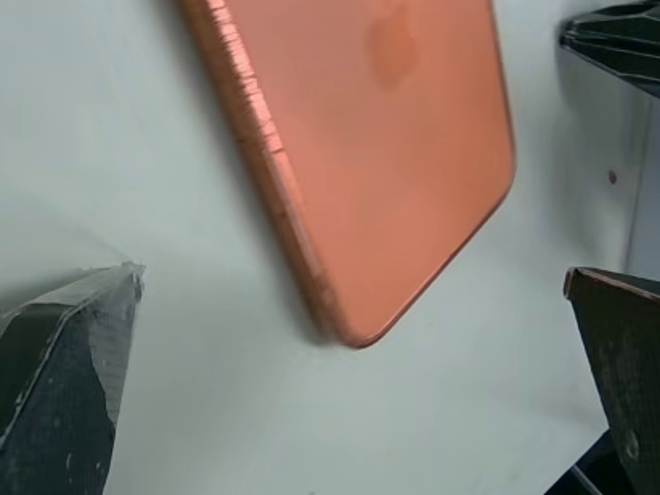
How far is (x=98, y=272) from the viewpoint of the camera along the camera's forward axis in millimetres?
94

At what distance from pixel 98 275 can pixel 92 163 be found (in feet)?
0.062

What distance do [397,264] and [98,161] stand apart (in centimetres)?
7.3

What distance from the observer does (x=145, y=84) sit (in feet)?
0.321

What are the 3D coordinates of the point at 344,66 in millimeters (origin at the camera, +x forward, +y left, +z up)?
(120, -3, 34)

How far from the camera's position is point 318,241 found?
0.125m

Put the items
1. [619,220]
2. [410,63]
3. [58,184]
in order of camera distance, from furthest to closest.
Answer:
[619,220]
[410,63]
[58,184]

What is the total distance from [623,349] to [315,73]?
0.221 feet

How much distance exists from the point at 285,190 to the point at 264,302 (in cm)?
2.4

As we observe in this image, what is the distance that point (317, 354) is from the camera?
141 mm

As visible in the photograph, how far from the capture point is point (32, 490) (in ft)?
0.197

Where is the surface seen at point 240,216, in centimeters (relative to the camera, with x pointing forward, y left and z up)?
(11.7, 1.7, 0.6)

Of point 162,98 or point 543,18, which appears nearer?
point 162,98

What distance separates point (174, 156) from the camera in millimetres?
104

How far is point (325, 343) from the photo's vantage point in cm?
14.2

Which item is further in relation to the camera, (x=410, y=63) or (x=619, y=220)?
(x=619, y=220)

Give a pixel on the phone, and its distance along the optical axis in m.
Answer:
[347, 65], 0.121 m

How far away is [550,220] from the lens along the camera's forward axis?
0.214m
